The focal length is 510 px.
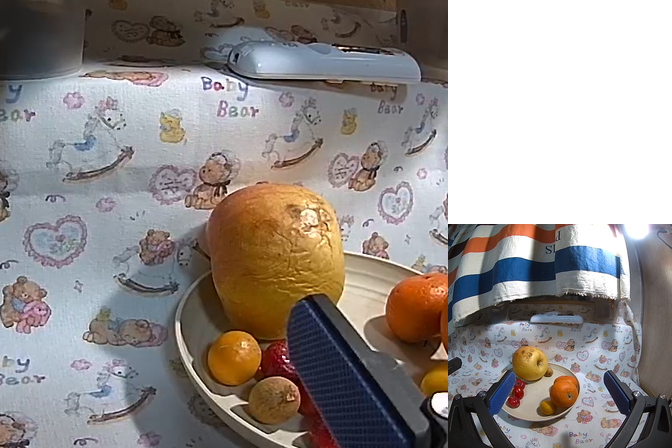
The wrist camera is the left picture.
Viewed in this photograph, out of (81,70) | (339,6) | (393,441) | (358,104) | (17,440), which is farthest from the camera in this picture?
(339,6)

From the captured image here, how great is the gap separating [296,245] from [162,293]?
100mm

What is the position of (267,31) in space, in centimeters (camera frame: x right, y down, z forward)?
(4.2, -15.6, 40.0)

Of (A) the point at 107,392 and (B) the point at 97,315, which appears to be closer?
(A) the point at 107,392

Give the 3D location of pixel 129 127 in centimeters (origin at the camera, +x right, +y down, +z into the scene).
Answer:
(-5.0, -5.2, 26.3)

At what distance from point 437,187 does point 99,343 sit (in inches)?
11.59

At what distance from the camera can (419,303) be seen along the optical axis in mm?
286

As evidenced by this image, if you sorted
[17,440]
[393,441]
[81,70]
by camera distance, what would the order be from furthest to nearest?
1. [81,70]
2. [17,440]
3. [393,441]

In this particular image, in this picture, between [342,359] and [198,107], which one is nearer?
[342,359]

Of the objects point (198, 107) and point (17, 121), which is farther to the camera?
point (198, 107)

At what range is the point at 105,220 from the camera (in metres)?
0.28

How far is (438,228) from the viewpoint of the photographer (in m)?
0.40

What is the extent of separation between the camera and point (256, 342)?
0.28 metres

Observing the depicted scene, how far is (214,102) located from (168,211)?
6.9 cm

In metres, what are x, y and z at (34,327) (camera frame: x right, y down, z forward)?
(-0.106, 0.062, 0.273)

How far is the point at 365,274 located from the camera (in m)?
0.35

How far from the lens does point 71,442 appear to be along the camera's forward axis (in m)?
0.21

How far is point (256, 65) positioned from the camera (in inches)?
11.36

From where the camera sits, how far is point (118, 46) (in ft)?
1.10

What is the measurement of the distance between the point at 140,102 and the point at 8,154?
76mm

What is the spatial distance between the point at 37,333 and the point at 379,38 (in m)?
0.40

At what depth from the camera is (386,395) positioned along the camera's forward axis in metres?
0.08

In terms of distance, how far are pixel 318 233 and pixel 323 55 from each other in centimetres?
11.7
